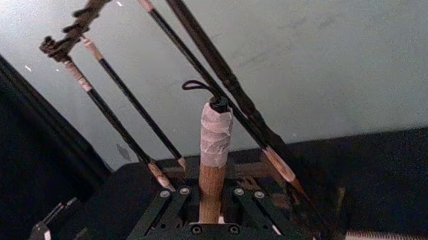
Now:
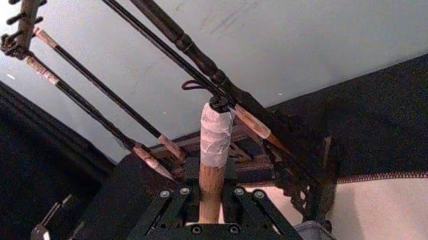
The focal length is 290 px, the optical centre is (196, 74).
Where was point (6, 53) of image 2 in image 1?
[49, 55]
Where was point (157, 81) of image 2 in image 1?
[176, 101]
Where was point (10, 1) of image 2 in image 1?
[74, 15]
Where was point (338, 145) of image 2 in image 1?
[350, 197]
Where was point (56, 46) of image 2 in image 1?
[102, 59]
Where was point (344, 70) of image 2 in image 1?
[362, 124]
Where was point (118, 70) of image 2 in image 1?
[139, 83]
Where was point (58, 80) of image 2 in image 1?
[90, 87]
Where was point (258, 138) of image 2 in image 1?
[281, 179]
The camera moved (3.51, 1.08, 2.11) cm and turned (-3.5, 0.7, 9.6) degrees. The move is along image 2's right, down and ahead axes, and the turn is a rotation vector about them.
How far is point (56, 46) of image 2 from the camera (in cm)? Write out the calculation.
In image 1: (102, 59)
Lens distortion: small
With the camera's turn undone = (102, 59) rotated by (3.5, -0.7, -9.6) degrees = (95, 57)
Parallax in x = 95 - 56 = 39 px
Pixels from centre = 95 - 196 = -101 px
Depth = (focal length · move right - pixels from centre · move ahead) / parallax = (290 · 3.51 - (-101) · 2.11) / 39 = (1017.9 - (-213.11)) / 39 = 1231.01 / 39 = 31.6 cm
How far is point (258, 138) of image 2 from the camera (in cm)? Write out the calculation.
In image 1: (281, 179)
Lens distortion: small
With the camera's turn undone = (281, 179) rotated by (3.5, -0.7, -9.6) degrees = (290, 144)
Parallax in x = 290 - 258 = 32 px
Pixels from centre = 290 - 196 = 94 px
Depth = (focal length · move right - pixels from centre · move ahead) / parallax = (290 · 3.51 - 94 · 2.11) / 32 = (1017.9 - 198.34) / 32 = 819.56 / 32 = 25.6 cm
